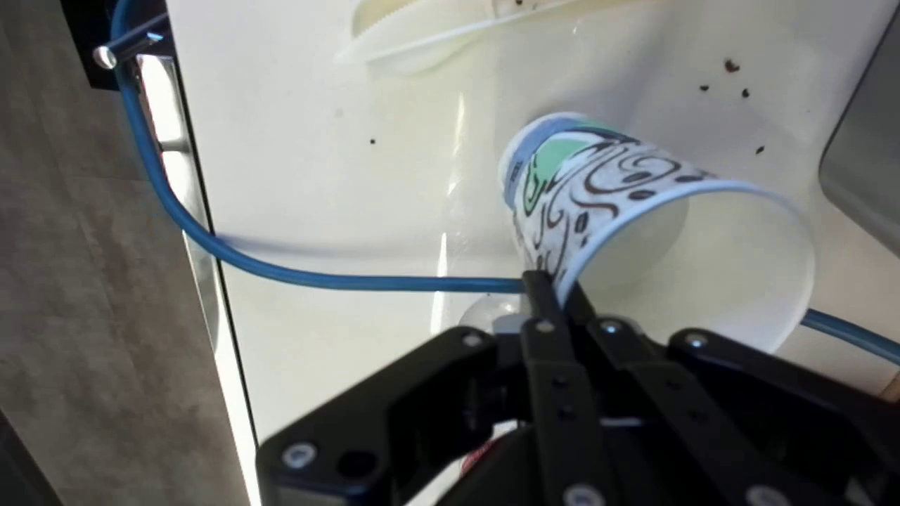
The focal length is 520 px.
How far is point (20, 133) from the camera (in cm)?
111.7
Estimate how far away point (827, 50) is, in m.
0.24
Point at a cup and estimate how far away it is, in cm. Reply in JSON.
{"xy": [683, 247], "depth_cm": 21.1}
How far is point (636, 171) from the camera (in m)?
0.16
